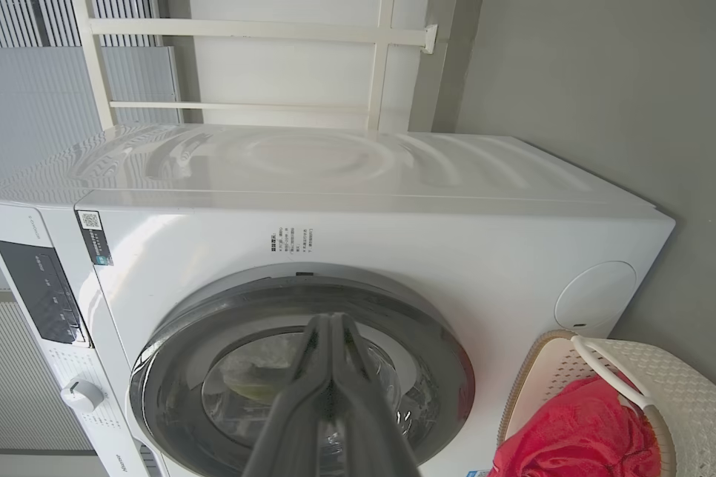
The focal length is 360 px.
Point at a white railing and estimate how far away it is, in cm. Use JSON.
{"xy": [384, 35], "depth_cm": 90.6}
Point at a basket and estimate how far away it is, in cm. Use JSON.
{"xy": [703, 428], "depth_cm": 29.0}
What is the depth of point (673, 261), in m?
0.41
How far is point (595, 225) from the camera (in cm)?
37.9
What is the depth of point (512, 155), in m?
0.52
